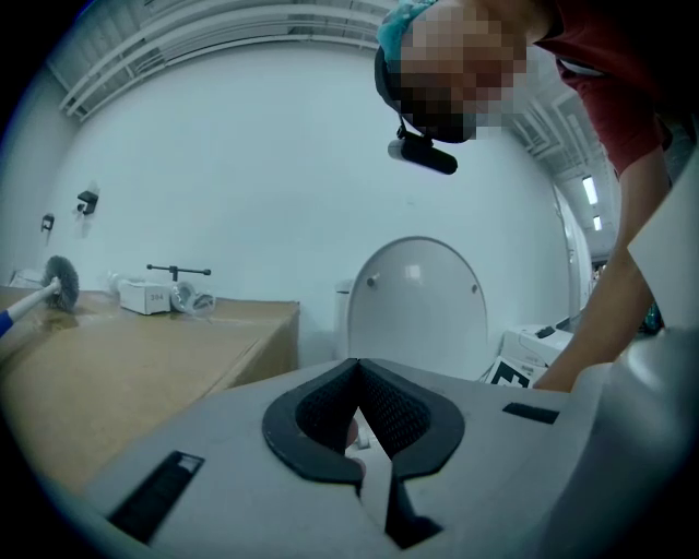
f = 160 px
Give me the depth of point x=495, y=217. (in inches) Its depth is about 28.5 in.
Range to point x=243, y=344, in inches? Point x=243, y=344 sits about 5.5 in away.
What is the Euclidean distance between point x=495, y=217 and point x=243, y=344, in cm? roughly 115.3 cm
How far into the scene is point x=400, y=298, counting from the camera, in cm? Approximately 30.2 cm.
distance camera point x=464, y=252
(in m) Somewhere near 0.638 m.
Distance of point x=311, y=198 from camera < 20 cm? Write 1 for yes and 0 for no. 0
